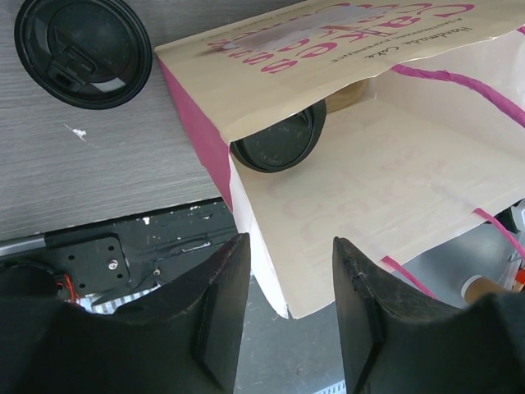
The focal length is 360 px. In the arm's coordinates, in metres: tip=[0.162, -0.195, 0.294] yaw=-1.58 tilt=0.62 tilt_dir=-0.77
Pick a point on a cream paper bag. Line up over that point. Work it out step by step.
Cream paper bag: pixel (422, 156)
Going straight down, the gripper lands at: (177, 115)
Error right in the picture ≈ 0.167 m
Error up in the picture ≈ -0.013 m
Picture right, in the arm's axes = (cos(yaw), sin(yaw)) = (cos(-1.58), sin(-1.58)) = (-0.009, -1.000)
Picture up, in the arm's axes = (-sin(yaw), cos(yaw)) = (1.000, -0.009)
Move = error right × picture right + error up × picture up = 0.167 × (-0.009, -1.000) + (-0.013) × (1.000, -0.009) = (-0.015, -0.167) m
Target = tip + move = (0.162, -0.195) + (-0.015, -0.167) = (0.147, -0.362) m
Distance to move = √((-0.015)² + (-0.167)²) = 0.168 m
Lined up already (within 0.02 m)? 0.168 ≥ 0.02, so no
